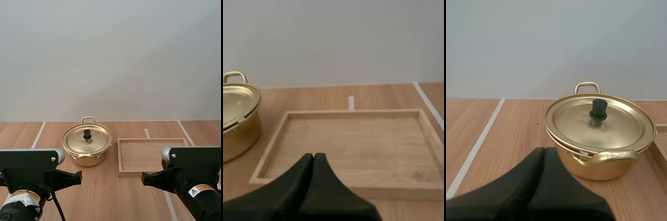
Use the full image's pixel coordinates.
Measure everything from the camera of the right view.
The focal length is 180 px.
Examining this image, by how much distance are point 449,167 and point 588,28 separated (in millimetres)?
381

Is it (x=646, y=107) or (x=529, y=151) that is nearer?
(x=529, y=151)

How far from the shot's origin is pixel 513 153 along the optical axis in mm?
320

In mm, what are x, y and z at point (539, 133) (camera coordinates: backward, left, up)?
(-368, 34, -47)

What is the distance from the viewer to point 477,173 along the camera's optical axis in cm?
28.2

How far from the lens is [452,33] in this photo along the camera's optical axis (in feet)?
1.343

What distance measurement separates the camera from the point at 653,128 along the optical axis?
254 mm

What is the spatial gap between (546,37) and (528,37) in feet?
0.138

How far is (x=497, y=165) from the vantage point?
0.295 metres

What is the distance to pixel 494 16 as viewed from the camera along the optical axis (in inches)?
15.27

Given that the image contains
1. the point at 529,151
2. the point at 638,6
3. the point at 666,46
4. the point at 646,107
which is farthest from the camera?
the point at 646,107

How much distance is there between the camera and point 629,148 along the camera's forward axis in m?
0.220

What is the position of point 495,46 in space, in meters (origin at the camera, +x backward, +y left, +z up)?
(-0.424, 0.142, 0.149)

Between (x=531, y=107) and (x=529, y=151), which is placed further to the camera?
(x=531, y=107)

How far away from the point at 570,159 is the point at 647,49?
0.336m

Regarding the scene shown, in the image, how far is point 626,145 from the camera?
229 mm

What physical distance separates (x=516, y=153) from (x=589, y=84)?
193mm

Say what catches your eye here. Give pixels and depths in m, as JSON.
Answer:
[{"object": "pot", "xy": [603, 163], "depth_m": 0.194}]
